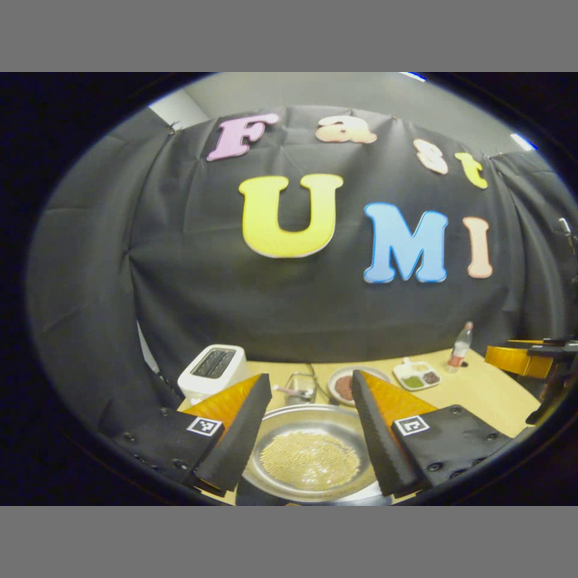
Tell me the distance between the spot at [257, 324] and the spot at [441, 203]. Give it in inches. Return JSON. {"value_in": 37.6}
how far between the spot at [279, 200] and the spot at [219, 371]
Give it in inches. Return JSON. {"value_in": 25.8}
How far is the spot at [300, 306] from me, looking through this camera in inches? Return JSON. {"value_in": 26.5}
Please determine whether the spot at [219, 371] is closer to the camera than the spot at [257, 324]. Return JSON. {"value": true}
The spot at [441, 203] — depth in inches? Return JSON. {"value_in": 21.5}
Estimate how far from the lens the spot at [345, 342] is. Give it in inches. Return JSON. {"value_in": 27.0}
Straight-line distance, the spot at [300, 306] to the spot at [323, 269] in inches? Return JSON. {"value_in": 6.5}
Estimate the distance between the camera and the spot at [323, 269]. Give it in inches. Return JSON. {"value_in": 25.3}
